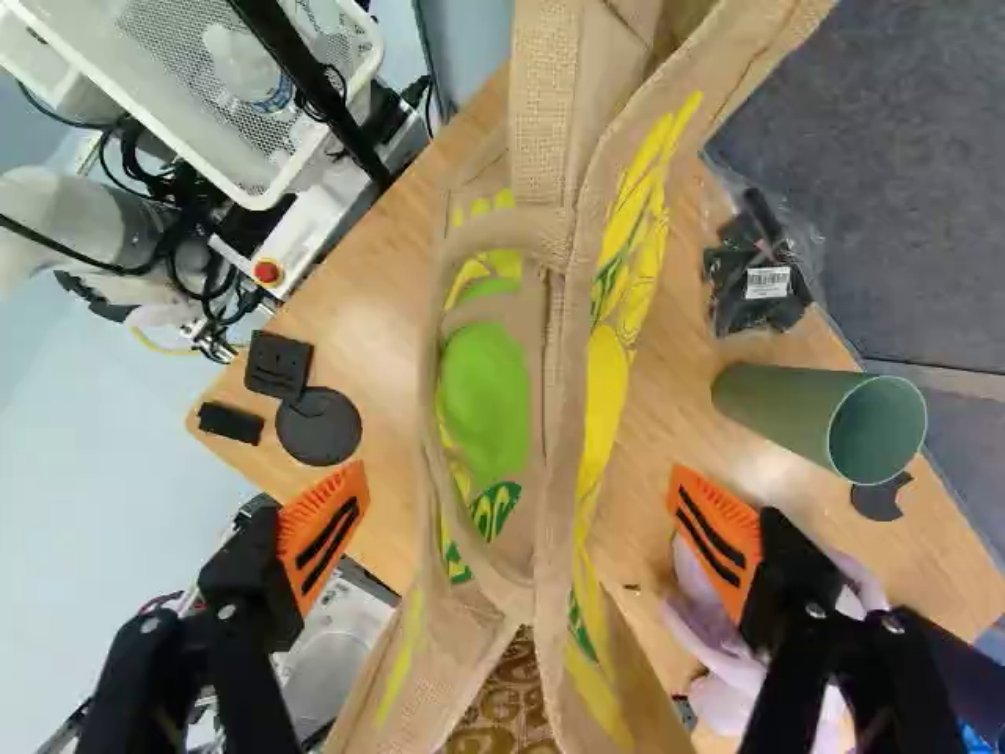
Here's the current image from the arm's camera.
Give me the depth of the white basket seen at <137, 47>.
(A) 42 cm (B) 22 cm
A
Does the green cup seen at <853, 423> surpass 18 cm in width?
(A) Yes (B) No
B
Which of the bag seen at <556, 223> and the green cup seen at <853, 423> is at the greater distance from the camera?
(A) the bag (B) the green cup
B
